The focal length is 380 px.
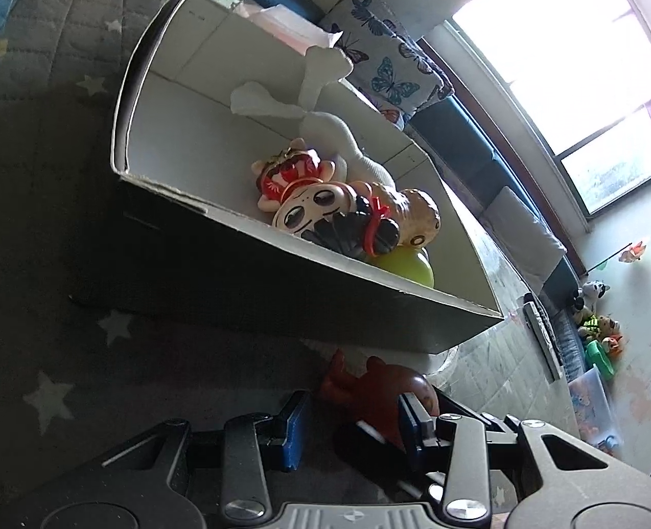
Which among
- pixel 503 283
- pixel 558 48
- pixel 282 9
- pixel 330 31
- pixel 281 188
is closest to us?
pixel 281 188

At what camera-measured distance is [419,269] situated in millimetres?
241

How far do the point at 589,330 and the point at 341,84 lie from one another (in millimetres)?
2359

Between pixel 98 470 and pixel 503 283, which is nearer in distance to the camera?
pixel 98 470

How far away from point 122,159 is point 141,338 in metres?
0.08

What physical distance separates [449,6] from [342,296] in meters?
2.00

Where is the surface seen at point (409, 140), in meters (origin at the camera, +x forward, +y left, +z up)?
(0.337, -0.076, 0.117)

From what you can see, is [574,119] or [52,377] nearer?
[52,377]

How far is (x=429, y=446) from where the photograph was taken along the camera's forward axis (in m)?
0.10

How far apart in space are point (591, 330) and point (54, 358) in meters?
2.55

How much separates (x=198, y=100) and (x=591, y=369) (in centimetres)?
209.7

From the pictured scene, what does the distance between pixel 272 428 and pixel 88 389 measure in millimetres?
74

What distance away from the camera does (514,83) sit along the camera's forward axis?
7.382 ft

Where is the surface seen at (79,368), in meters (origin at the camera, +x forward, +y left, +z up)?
(0.116, 0.092, -0.035)

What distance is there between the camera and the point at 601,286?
6.779 feet

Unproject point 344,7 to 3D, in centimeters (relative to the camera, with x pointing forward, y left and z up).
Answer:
(134.9, -5.3, 110.4)

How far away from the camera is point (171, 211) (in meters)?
0.10

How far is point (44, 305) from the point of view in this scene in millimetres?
117

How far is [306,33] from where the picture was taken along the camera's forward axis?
305 mm

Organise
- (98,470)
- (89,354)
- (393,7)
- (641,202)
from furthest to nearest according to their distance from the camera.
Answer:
(641,202) > (393,7) > (89,354) > (98,470)

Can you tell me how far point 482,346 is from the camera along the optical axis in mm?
381

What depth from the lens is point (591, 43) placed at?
1.86 m

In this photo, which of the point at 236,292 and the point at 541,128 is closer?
the point at 236,292
